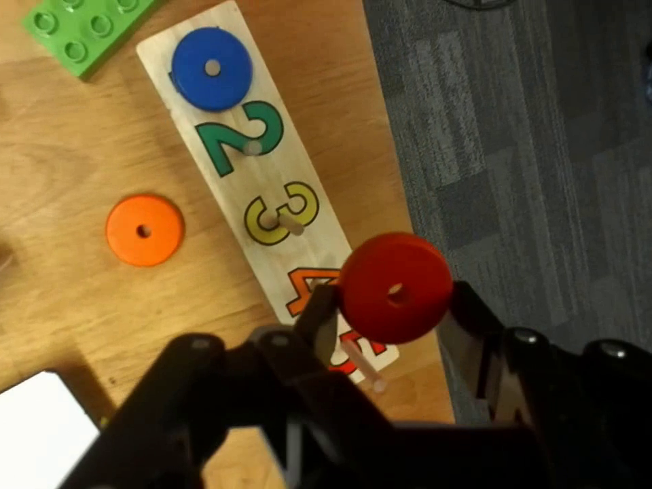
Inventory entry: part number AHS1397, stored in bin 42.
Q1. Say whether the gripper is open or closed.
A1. Closed around a red disc

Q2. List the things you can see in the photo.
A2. A gripper, a numbered wooden peg board, blue, orange and red discs, a green toy brick, a white object, a wooden surface and grey carpet are in view.

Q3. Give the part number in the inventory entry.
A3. AHS1397

Q4. Which is more close to camera, the surface at (216, 271) or the floor at (514, 204)?
A4. The surface at (216, 271).

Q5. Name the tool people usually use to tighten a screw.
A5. A screwdriver

Q6. how far away is the wooden peg board at (229, 170) from the green brick at (87, 34)
A rough figure will do.
A6. Approximately 3 inches.

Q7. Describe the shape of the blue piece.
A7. Round, with a hole in the middle

